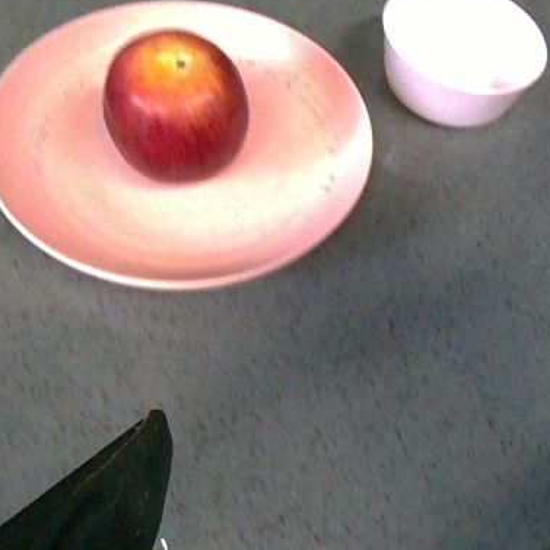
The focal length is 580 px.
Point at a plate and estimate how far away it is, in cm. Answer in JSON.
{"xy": [126, 228], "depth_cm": 33.1}
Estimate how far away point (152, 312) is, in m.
0.311
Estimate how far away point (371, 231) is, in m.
0.361
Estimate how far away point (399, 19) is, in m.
0.424
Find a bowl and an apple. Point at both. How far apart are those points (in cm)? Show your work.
Bowl: pixel (463, 48), depth ≈ 45.6 cm
Apple: pixel (175, 99), depth ≈ 29.5 cm
Offset across the image ≈ 20.4 cm
Depth offset = 45.6 - 29.5 = 16.1 cm
Total distance = √(offset across the image² + depth offset²) = √(20.4² + 16.1²) = 26.0 cm
